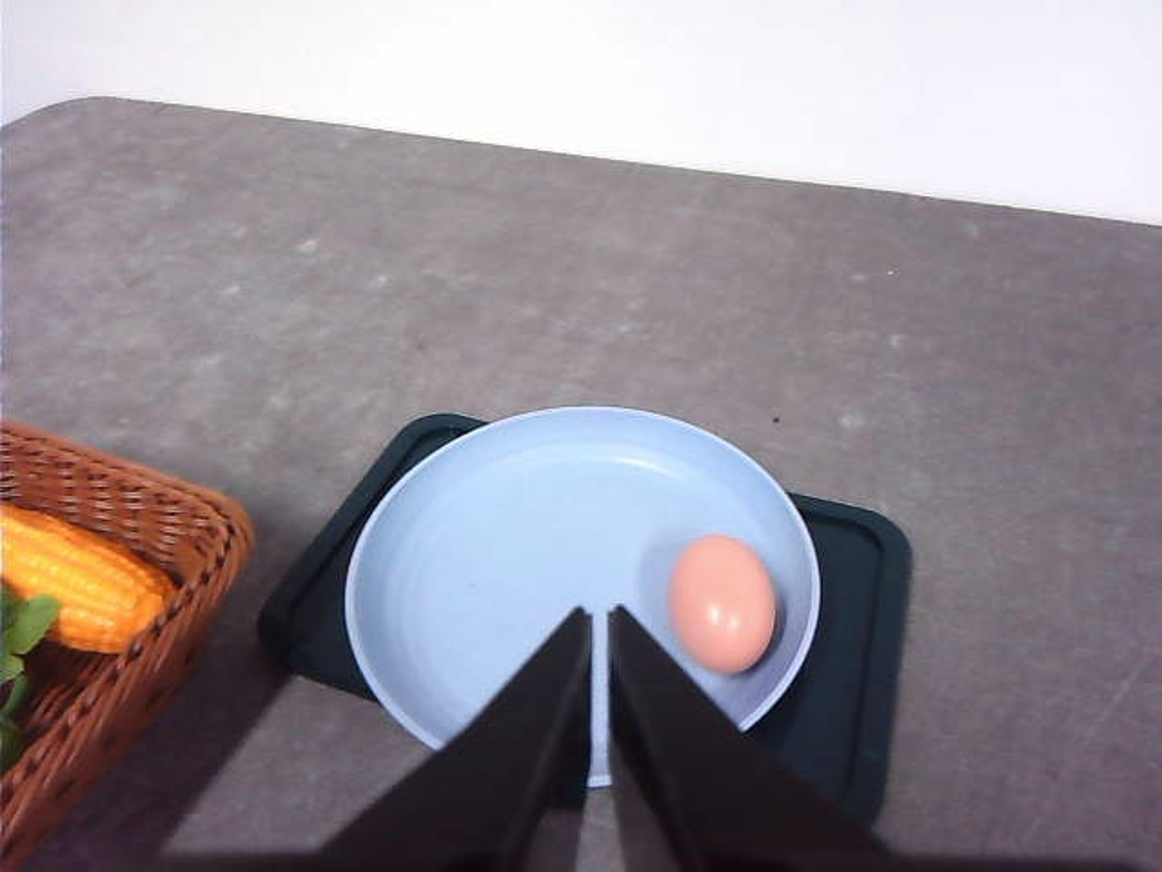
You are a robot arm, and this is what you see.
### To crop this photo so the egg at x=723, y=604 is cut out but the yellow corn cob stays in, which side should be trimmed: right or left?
Right.

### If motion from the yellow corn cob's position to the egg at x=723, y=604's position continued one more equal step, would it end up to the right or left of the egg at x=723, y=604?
Right.

